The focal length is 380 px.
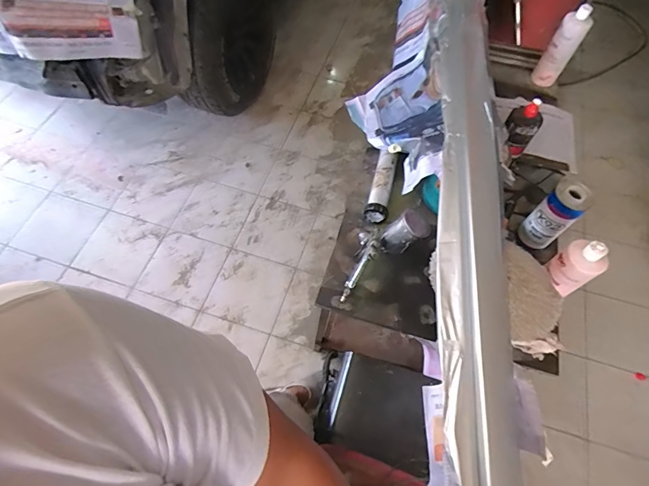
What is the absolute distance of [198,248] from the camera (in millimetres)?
1744

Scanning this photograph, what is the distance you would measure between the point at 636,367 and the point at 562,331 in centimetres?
33.8

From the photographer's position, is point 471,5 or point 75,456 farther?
point 471,5

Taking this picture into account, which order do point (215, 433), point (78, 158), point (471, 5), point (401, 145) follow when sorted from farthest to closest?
point (78, 158) → point (471, 5) → point (401, 145) → point (215, 433)

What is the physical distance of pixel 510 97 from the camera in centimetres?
132.8

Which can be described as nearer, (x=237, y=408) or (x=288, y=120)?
(x=237, y=408)

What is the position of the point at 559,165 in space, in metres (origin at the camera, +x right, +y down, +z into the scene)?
(0.731, -0.240, 1.188)

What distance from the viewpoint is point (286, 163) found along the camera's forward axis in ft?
6.678

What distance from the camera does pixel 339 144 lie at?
6.925ft

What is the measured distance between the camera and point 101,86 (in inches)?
62.48

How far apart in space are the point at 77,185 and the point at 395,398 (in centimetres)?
180.1

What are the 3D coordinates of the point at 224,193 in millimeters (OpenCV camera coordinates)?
(-495, -245, 1902)

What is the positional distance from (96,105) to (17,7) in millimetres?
863

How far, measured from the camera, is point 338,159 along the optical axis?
2056mm

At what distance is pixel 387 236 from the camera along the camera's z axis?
942 millimetres

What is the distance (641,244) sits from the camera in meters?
1.870

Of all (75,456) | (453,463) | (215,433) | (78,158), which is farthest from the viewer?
(78,158)

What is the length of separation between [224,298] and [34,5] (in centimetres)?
117.7

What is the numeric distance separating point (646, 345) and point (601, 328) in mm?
188

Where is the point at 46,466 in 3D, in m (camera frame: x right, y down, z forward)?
(-0.115, 0.092, 0.158)

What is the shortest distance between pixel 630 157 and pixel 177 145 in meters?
2.487

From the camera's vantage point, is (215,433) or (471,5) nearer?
(215,433)

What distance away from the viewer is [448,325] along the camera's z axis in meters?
0.680
